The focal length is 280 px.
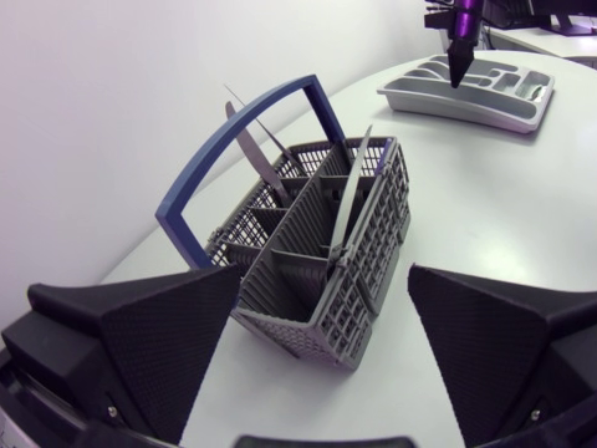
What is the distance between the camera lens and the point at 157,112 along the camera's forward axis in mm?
562

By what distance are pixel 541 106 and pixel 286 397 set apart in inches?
23.31

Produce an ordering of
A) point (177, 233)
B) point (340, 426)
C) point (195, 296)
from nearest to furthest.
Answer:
1. point (195, 296)
2. point (177, 233)
3. point (340, 426)

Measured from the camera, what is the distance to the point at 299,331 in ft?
0.59

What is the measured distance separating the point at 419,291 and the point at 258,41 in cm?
75.1

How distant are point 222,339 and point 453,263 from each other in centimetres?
29.3

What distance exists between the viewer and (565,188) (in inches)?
9.79

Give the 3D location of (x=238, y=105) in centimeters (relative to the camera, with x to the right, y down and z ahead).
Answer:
(-16.1, -30.3, 67.1)

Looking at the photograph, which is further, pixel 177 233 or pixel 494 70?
pixel 494 70

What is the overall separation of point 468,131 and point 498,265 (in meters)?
0.29

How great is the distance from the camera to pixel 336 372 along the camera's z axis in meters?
0.25

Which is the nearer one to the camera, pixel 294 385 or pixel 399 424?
pixel 399 424

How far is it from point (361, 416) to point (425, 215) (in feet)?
0.83

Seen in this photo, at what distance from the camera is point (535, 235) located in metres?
0.24

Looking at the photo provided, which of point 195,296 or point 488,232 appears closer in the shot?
point 195,296

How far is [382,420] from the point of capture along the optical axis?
0.20 meters

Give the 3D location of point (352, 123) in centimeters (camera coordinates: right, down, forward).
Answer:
(12.2, -23.0, 61.0)

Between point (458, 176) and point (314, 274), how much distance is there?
0.913 feet

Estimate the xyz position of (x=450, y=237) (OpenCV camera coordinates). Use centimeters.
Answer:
(17.9, 1.8, 29.9)

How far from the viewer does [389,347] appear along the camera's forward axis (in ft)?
0.80

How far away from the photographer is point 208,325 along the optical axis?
82 mm

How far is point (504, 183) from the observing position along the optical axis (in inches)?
12.20

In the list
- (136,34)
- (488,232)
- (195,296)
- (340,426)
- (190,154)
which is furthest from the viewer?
(190,154)
